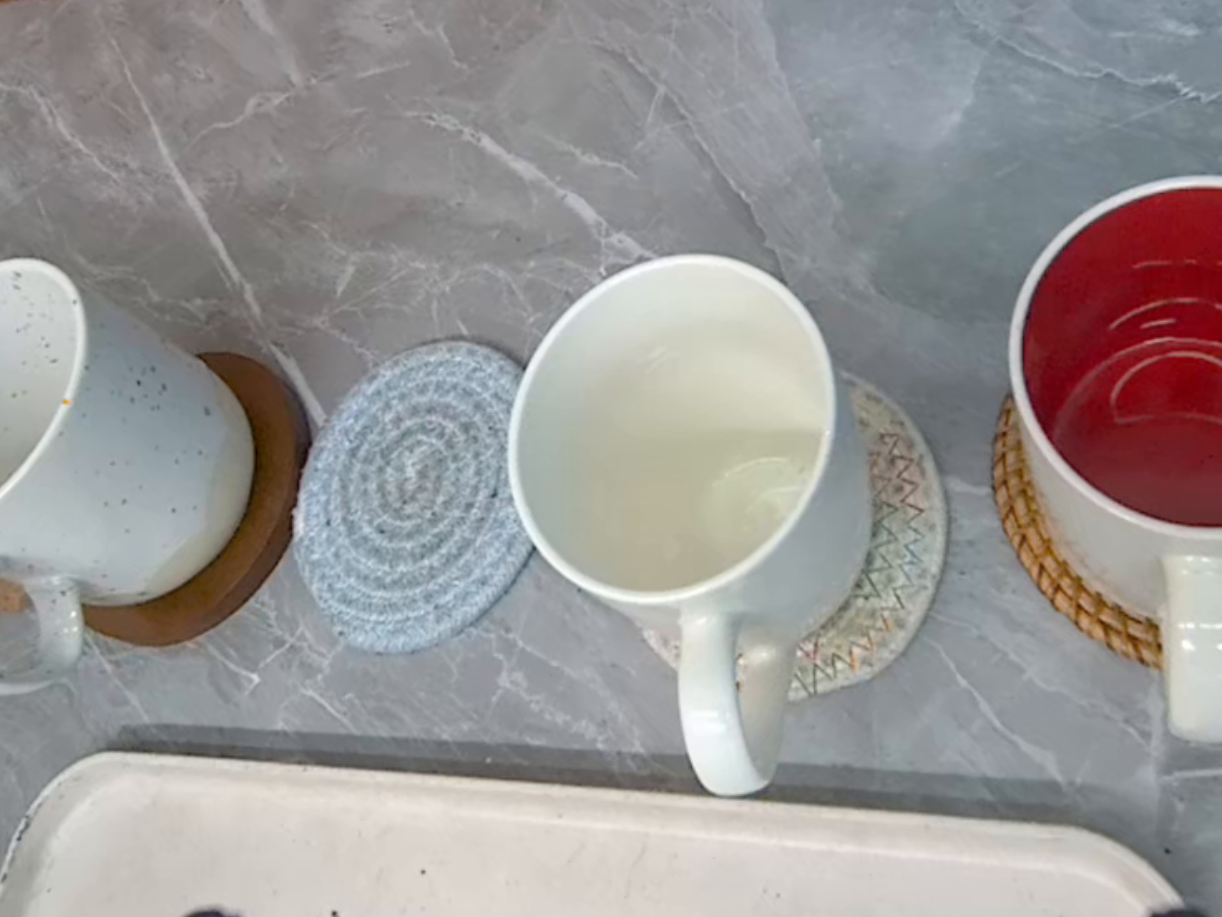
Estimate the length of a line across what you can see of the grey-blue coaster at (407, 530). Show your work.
Physical size ≈ 10.8 cm
Edges: (402, 354), (419, 651)
Size in pixels = sqrt((419 - 402)^2 + (651 - 354)^2) = 297 px
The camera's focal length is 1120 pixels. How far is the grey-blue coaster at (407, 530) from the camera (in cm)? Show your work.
Distance from the camera = focal length * physical size / size in pixels = 1120 * 10.8 / 297 = 40.7 cm
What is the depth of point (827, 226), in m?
0.405
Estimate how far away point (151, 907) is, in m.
0.370
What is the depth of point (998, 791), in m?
0.307
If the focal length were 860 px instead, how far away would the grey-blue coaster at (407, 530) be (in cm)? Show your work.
Distance from the camera = focal length * physical size / size in pixels = 860 * 10.8 / 297 = 31.3 cm
